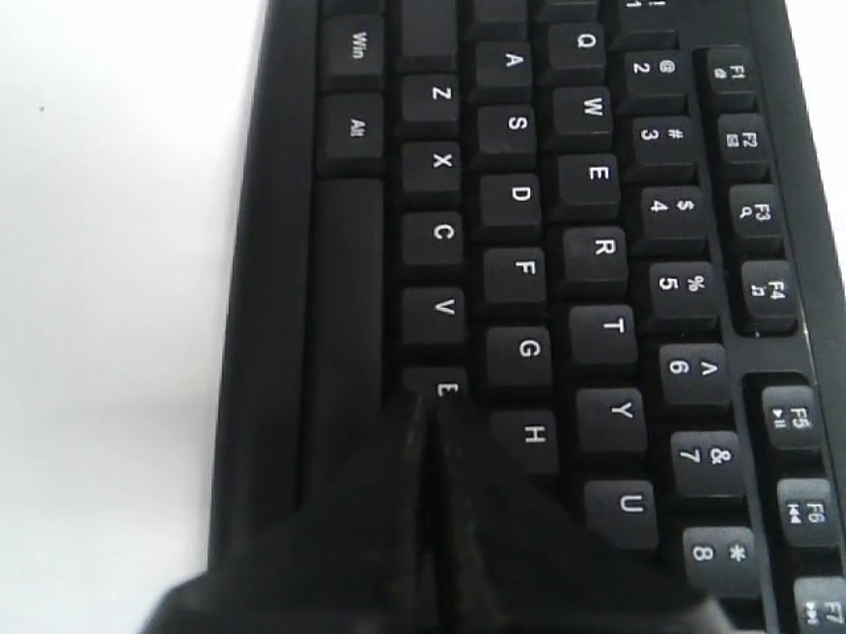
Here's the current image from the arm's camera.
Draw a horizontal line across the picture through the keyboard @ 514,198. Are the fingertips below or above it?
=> Below.
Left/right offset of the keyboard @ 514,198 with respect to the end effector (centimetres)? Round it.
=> Right by 2 centimetres.
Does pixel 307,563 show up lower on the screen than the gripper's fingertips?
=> Yes.
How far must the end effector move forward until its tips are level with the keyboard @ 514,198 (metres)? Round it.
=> 0.05 metres.
